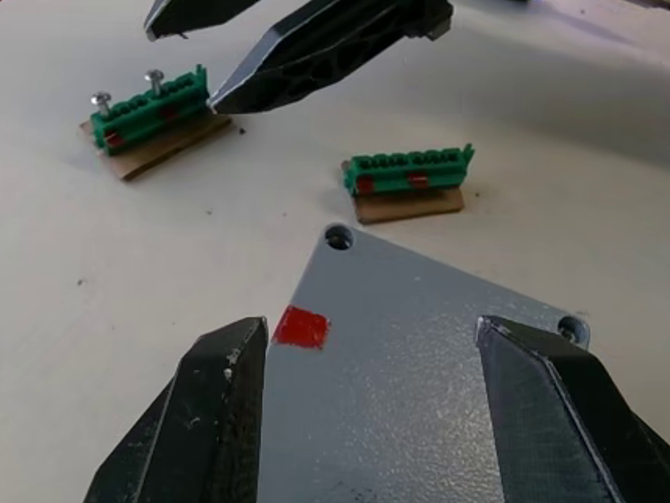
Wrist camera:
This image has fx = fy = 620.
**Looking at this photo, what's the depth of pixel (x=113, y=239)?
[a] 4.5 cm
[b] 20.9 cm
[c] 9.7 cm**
[b] 20.9 cm

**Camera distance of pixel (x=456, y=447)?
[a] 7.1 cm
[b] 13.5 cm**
[b] 13.5 cm

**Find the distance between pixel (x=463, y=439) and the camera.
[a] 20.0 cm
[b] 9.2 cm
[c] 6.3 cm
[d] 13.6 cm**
[d] 13.6 cm

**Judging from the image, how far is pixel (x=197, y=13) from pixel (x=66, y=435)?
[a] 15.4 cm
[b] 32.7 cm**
[a] 15.4 cm

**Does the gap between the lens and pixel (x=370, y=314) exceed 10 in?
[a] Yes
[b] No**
[b] No

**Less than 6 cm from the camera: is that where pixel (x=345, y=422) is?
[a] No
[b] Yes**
[a] No

